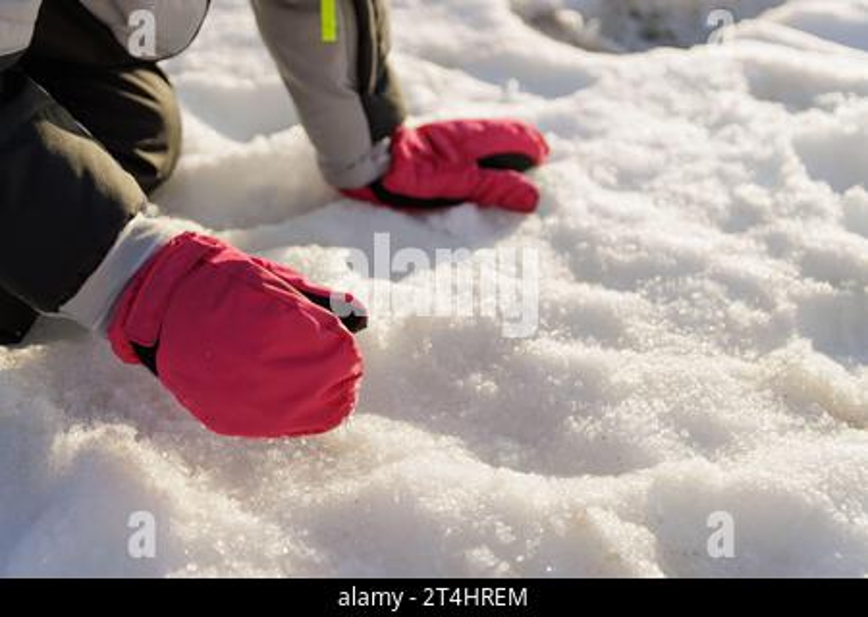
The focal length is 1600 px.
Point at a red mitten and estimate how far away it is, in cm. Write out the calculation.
Pixel: (242, 340)
Endpoints: (126, 290), (355, 390)
Size in the image = sqrt((355 - 126)**2 + (390 - 290)**2) = 250 px
Physical size ~ 16.0 cm
Distance = focal length * physical size / size in the image = 1600 * 16.0 / 250 = 102.4 cm
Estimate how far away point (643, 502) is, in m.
1.029
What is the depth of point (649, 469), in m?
1.061
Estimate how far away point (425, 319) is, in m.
1.194
